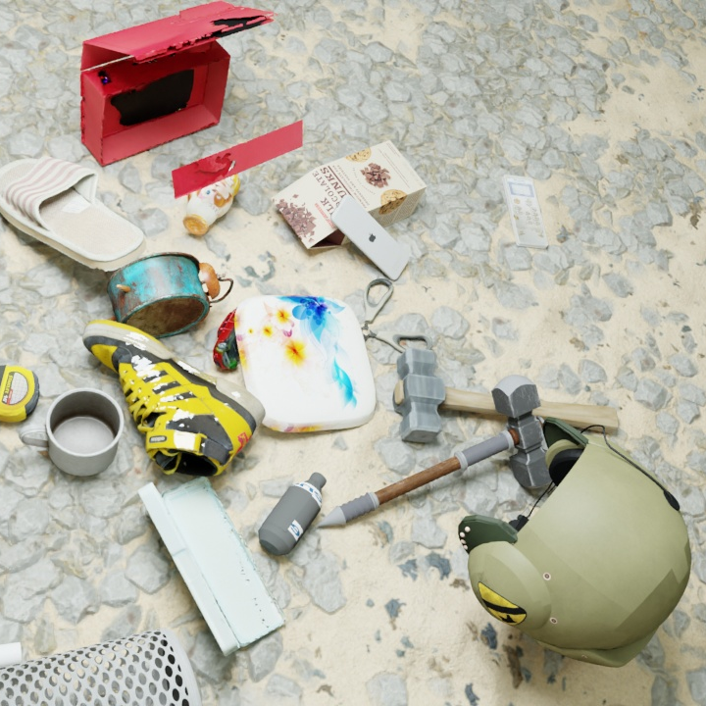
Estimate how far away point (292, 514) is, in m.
1.031
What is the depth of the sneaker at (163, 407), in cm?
104.9
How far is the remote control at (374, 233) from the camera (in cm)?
125.3
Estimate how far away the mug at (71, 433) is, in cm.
101.8
